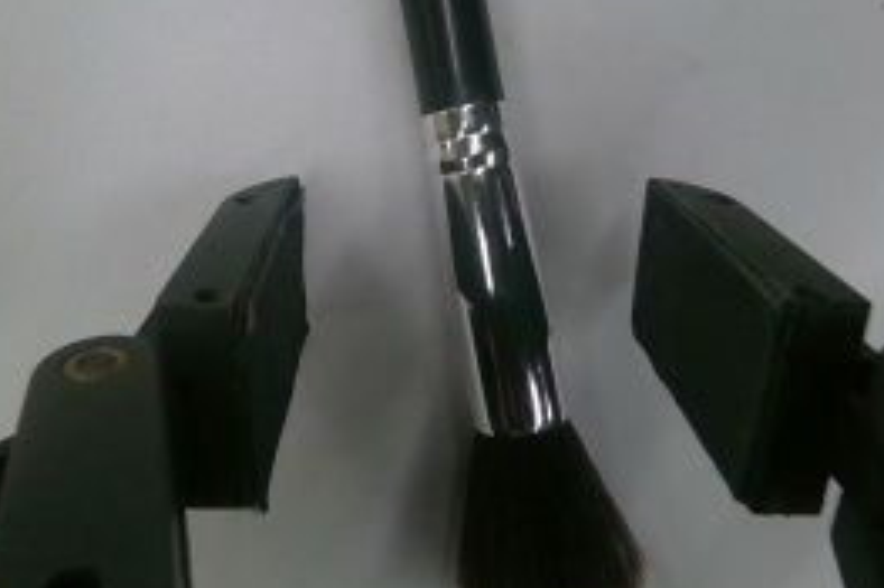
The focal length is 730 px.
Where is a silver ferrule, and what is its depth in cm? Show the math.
Pixel: (495, 270)
Endpoints: (467, 105), (522, 433)
Apparent size = √((522 − 467)² + (433 − 105)²) = 333 px
Physical size ≈ 4.6 cm
Distance = focal length × physical size ÷ apparent size = 730 × 4.6 ÷ 333 = 10.1 cm
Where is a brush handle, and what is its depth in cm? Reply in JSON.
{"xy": [472, 78], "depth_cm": 10.1}
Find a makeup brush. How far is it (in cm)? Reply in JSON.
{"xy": [549, 559], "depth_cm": 9.8}
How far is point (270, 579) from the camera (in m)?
0.11
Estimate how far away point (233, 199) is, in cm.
9.5
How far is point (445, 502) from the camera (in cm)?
11.5
